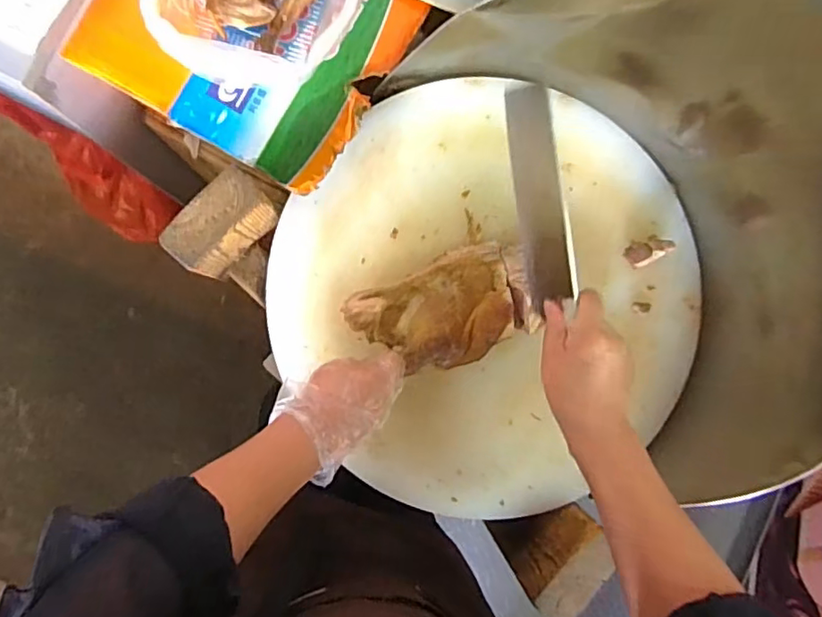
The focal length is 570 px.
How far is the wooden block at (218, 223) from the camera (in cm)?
58.6
